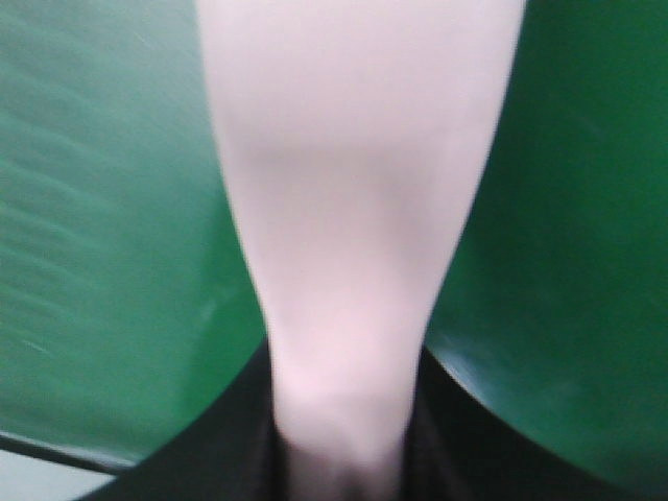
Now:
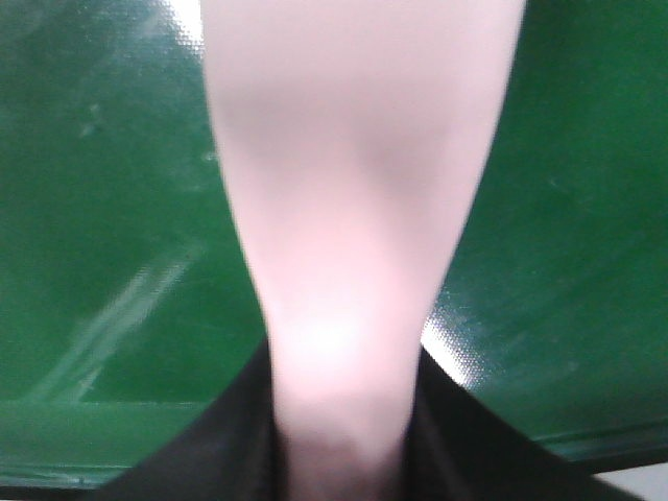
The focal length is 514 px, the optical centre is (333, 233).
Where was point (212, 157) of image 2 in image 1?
hidden
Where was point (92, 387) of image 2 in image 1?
hidden
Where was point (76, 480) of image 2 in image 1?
hidden
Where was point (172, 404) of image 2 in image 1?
hidden
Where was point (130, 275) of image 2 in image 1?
hidden
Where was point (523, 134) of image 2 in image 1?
[628, 266]
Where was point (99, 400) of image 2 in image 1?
hidden
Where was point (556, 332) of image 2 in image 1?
[637, 405]
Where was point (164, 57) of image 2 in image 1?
hidden
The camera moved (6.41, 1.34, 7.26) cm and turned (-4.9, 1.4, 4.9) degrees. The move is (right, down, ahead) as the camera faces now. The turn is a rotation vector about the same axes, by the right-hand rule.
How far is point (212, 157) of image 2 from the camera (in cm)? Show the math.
Match in image 1: hidden, so can't triangulate
Depth ≈ 15.5 cm
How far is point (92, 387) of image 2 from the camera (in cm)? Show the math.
Match in image 1: hidden, so can't triangulate
Depth ≈ 18.8 cm
